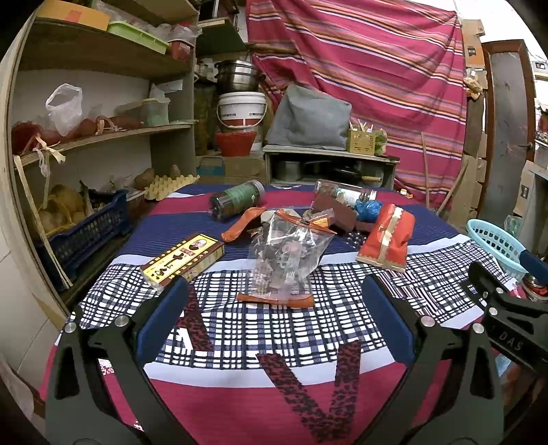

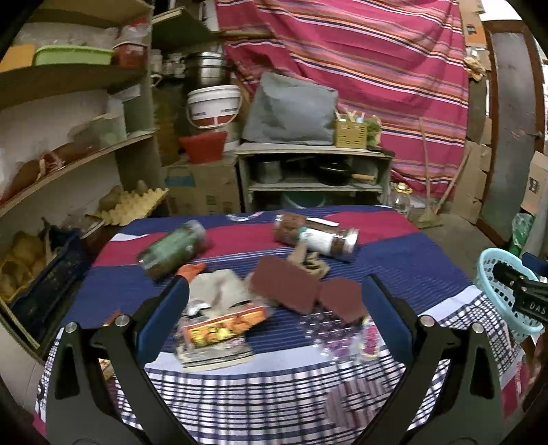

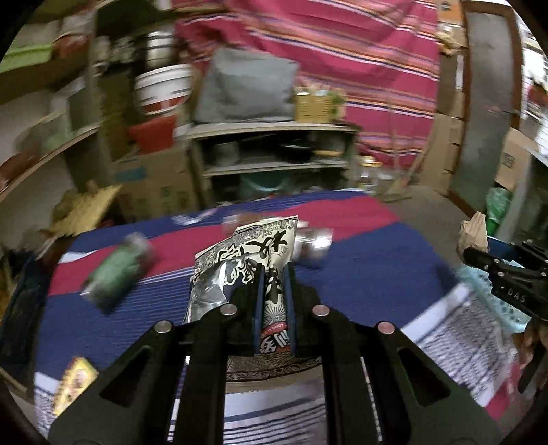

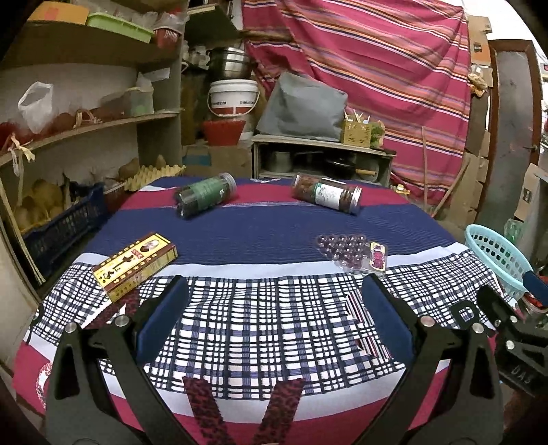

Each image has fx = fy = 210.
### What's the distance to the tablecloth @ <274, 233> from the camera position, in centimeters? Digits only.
33.8

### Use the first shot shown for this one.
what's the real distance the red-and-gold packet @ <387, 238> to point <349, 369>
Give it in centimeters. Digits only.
19.5

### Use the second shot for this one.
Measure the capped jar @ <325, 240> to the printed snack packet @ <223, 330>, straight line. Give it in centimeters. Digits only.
20.3

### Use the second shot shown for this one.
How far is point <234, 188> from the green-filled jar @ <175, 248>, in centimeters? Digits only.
57.1

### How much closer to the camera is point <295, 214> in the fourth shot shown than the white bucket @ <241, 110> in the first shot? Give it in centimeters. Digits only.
71.5

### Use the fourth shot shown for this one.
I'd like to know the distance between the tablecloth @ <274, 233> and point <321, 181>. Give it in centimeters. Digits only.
16.1

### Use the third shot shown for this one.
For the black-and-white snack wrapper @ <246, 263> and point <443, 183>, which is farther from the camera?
point <443, 183>

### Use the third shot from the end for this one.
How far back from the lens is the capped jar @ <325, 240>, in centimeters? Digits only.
32.5

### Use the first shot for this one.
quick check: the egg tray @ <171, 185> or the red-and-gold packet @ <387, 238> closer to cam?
red-and-gold packet

